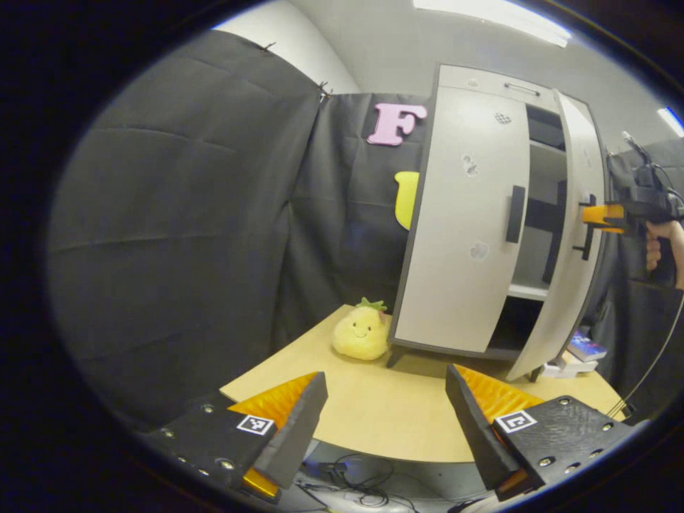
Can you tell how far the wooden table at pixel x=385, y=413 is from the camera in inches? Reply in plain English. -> Around 17.4 in.
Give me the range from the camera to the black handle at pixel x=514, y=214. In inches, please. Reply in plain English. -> That's 15.4 in.
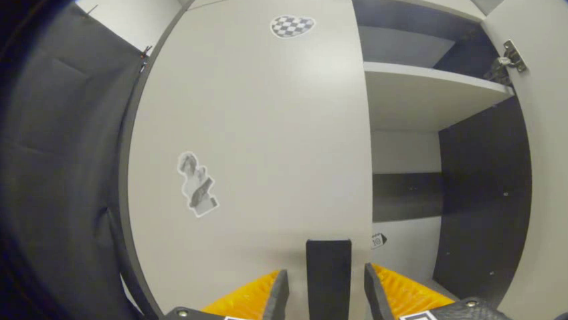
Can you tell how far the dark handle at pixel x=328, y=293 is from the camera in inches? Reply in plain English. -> Around 4.6 in.
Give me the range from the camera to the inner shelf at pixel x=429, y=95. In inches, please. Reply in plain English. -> That's 9.0 in.
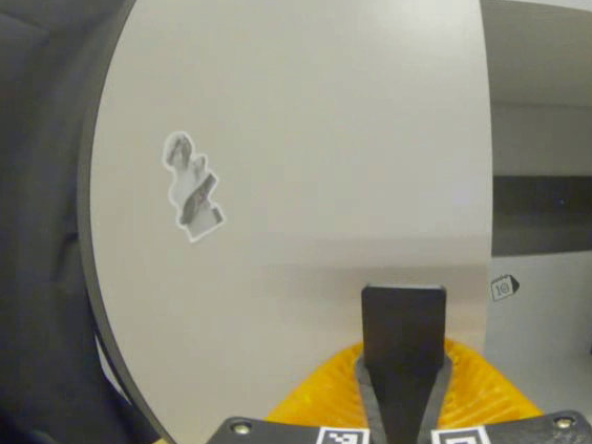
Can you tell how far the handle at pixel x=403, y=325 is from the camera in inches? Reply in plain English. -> Around 4.2 in.
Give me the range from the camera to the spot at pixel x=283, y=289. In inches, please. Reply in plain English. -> That's 6.4 in.
